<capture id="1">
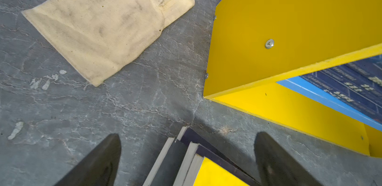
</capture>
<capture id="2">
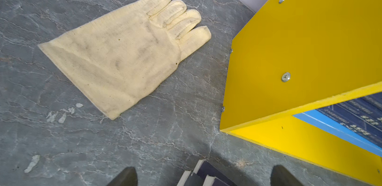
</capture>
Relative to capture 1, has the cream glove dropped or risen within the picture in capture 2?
dropped

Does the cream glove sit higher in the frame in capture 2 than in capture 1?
no

